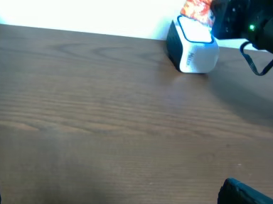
Q1. How far does the packet near column 196, row 6 sit to either side of the jaws, in inches?
A1. 6.6 in to the right or so.

Q2. Does the end effector need a leftward or rightward shift to align with the scanner near column 193, row 46?
A2. It's right for the scanner near column 193, row 46.

